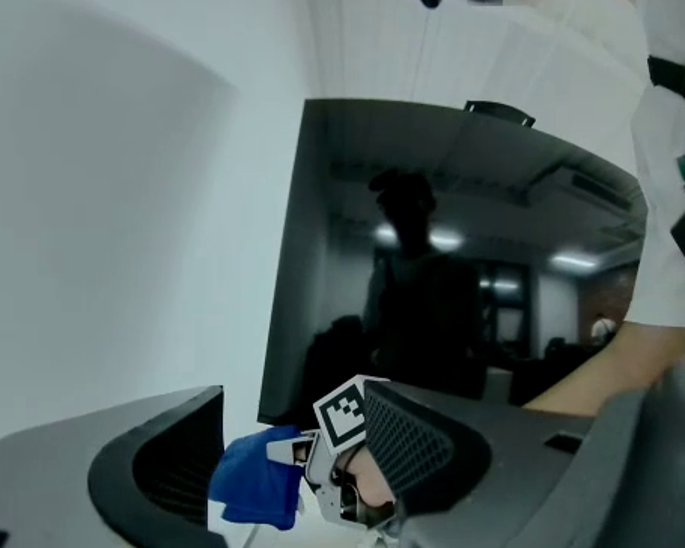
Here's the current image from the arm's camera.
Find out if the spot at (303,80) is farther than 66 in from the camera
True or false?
False
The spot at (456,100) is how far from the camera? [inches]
Roughly 56.5 in from the viewpoint.
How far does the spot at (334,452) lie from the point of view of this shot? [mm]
Approximately 204 mm.
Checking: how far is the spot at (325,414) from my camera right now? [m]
It's about 0.243 m away.
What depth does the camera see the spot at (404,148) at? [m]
Roughly 0.478 m from the viewpoint.
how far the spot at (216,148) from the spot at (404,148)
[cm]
Somewhere around 41.4 cm.
